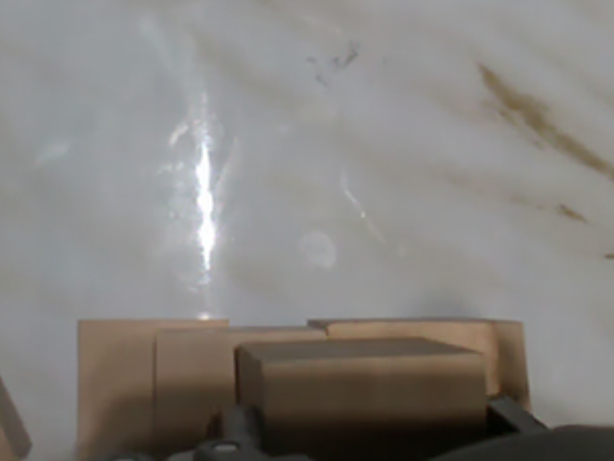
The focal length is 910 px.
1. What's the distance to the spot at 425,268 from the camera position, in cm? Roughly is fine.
Approx. 36 centimetres.
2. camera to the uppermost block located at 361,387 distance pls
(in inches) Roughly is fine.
Approx. 7 inches.
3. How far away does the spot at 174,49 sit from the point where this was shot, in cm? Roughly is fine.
Approx. 35 centimetres.
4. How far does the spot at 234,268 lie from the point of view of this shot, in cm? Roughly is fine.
Approx. 35 centimetres.
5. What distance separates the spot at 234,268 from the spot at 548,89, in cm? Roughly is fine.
Approx. 14 centimetres.
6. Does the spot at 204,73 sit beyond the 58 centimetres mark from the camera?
No.
